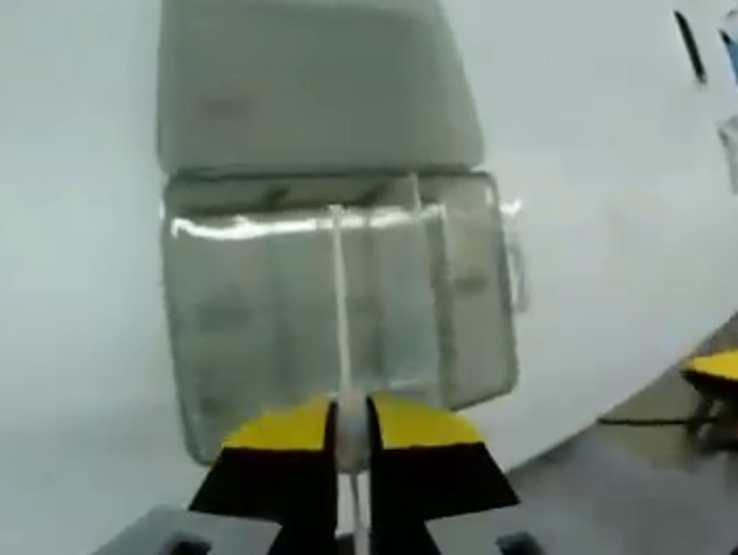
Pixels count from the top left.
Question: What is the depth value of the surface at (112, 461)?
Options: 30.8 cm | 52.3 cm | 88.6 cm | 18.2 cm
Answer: 18.2 cm

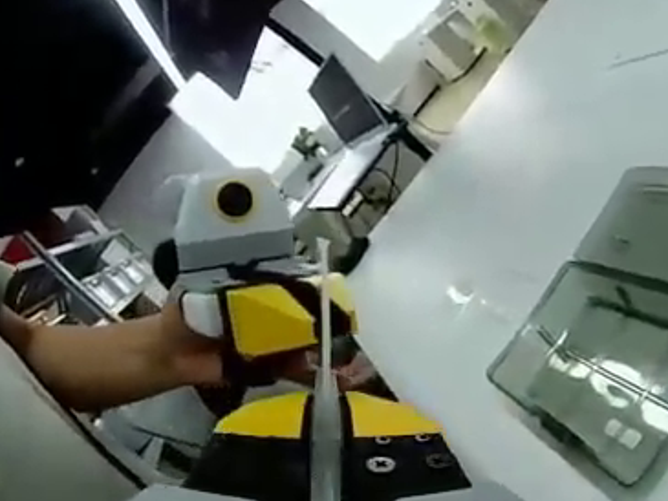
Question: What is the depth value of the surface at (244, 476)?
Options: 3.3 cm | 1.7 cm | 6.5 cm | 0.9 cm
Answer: 6.5 cm

